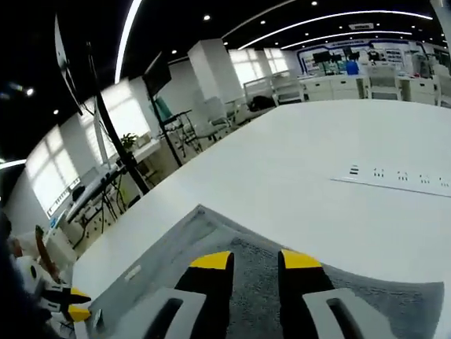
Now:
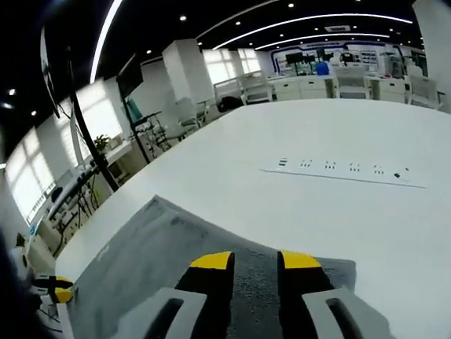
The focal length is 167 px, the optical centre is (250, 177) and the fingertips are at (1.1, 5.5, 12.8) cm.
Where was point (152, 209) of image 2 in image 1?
[199, 223]
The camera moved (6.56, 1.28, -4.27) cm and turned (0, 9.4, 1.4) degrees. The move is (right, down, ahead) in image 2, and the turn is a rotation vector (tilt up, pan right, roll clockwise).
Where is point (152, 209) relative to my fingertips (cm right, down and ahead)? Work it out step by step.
Same point in image 1: (199, 223)
Lens distortion: too large to triangulate
Depth: about 27.8 cm
Right of the camera: about -19.0 cm
Down from the camera: about 6.2 cm
From the fingertips = (right, down, depth) - fingertips = (-19.0, 6.2, 27.8) - (1.1, 5.5, 12.8) = (-20.1, 0.7, 15.0) cm
Would closing now pinch that exact spot? no
